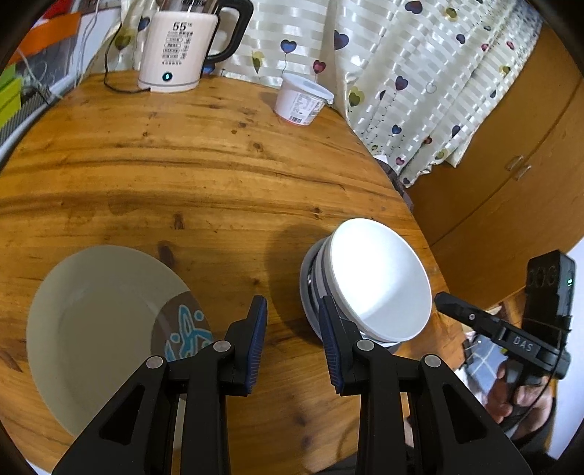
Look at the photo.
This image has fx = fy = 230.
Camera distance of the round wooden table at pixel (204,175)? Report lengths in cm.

24.9 centimeters

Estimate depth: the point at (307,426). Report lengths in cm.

14.1 centimeters

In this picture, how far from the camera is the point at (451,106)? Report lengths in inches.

25.1 inches

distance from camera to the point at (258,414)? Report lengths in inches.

5.3 inches

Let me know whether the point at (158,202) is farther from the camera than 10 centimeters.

Yes

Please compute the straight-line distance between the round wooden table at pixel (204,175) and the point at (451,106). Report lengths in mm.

975 millimeters

